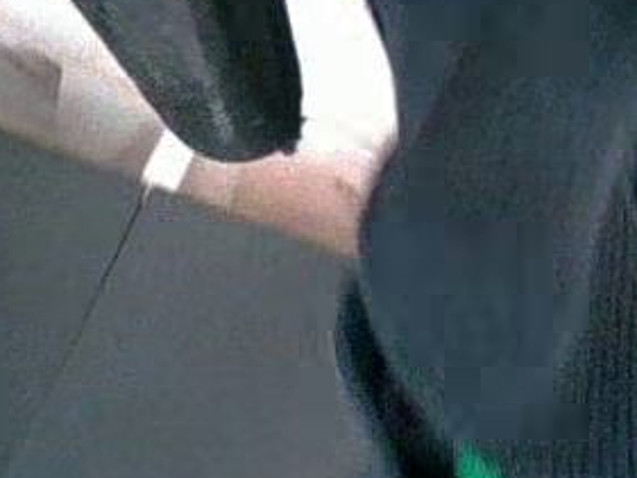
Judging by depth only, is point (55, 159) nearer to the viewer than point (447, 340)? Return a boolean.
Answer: false
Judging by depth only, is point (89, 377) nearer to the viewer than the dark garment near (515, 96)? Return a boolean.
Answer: false
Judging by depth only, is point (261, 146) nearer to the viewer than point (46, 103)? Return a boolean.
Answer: true
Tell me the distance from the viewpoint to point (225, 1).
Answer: approximately 7.3 centimeters
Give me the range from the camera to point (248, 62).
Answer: approximately 8.3 centimeters
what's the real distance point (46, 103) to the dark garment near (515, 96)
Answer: approximately 102.2 centimeters
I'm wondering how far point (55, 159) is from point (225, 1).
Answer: approximately 80.9 centimeters
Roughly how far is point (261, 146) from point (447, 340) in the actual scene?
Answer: approximately 3.0 centimeters
